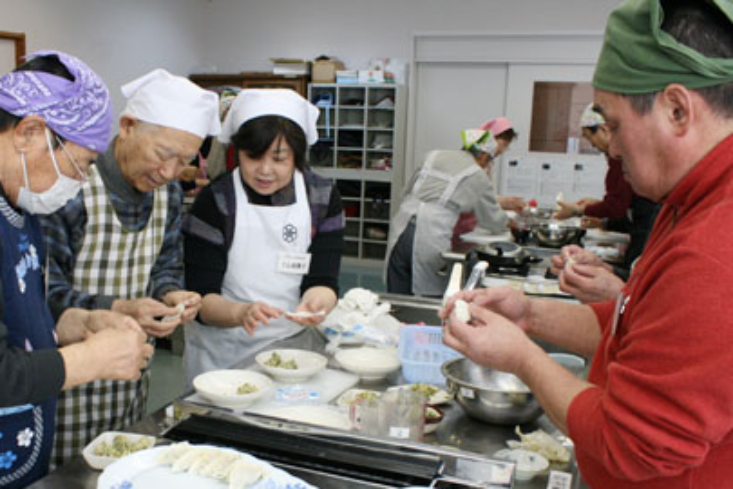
Q: Camera-to-man wearing white chef hat located at 127,239 range? Reply in plain English.
A: In this image, the depth of the man wearing white chef hat located at 127,239 is roughly 2.52 m.
Q: Am I right that the white face mask is closer to the camera than the white chef hat located at 172,104, or not? Answer yes or no.
A: Yes.
Q: For this image, determine the depth of the metal mixing bowl located at 489,393. Reply in plain English.
A: Measured from the camera, the metal mixing bowl located at 489,393 is 2.16 m away.
Q: How far from the camera would you say the spot at pixel 487,402 is? Reply in plain English.
A: From the lens, the spot at pixel 487,402 is about 2.17 m away.
Q: Tell me how far into the scene the spot at pixel 60,230 sits, measured from the camera. Reply in plain English.
A: The z-distance from the camera to the spot at pixel 60,230 is 2.42 m.
